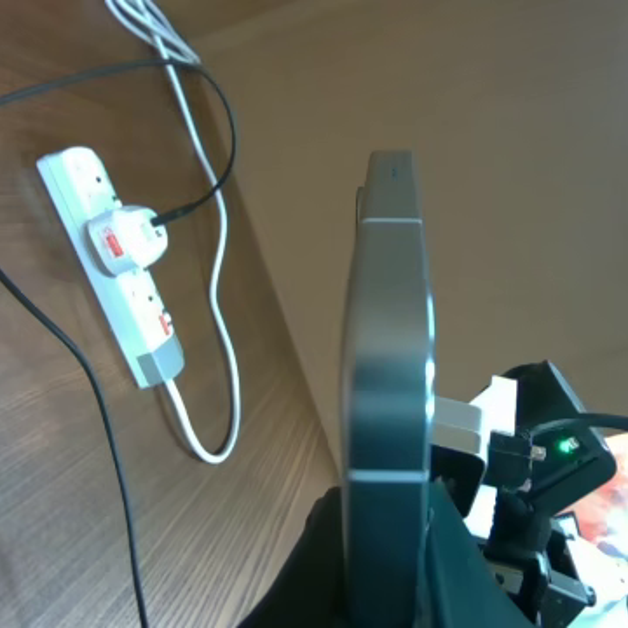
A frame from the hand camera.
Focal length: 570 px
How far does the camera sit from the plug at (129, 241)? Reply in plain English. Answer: The plug at (129, 241) appears at a camera distance of 43.1 centimeters.
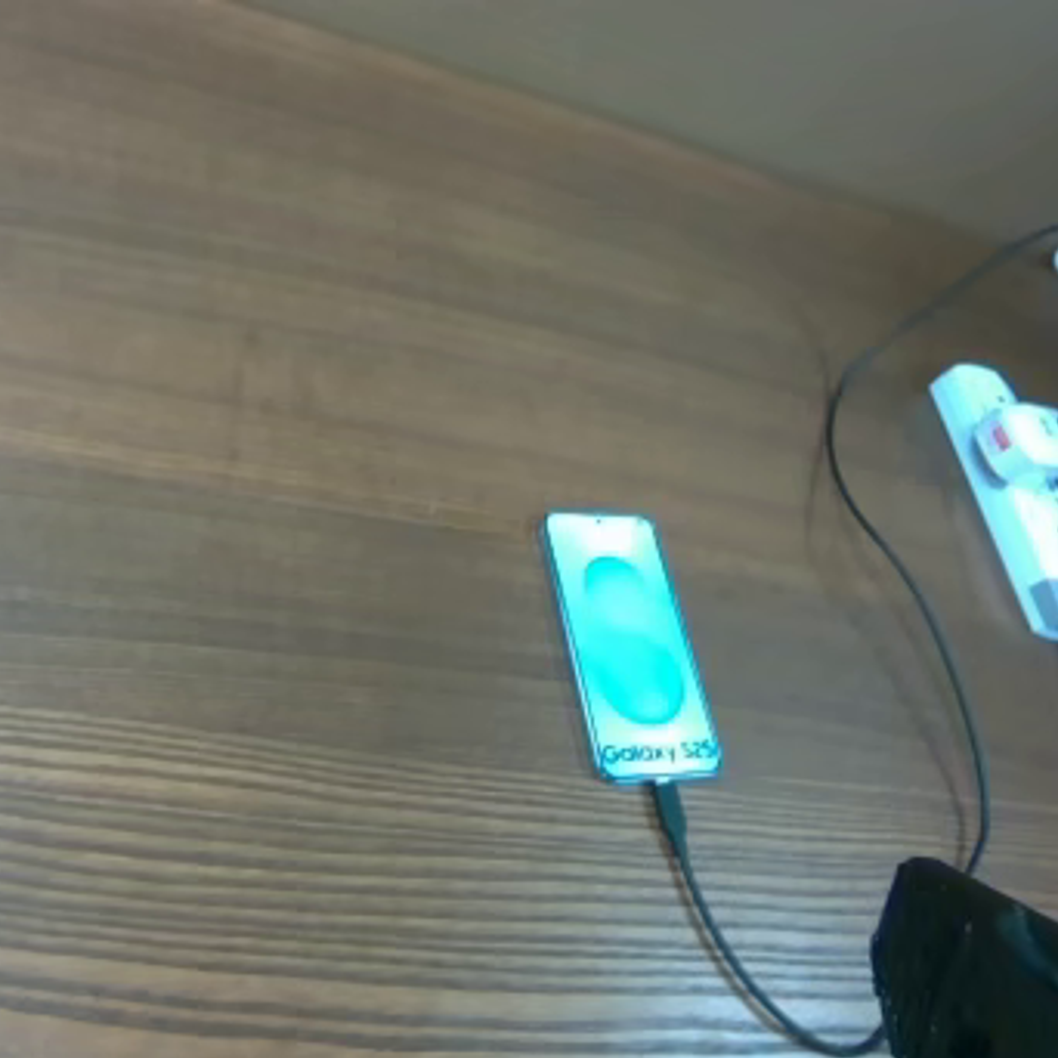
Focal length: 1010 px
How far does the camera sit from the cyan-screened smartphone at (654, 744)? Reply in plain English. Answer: The cyan-screened smartphone at (654, 744) appears at a camera distance of 48.6 centimeters.
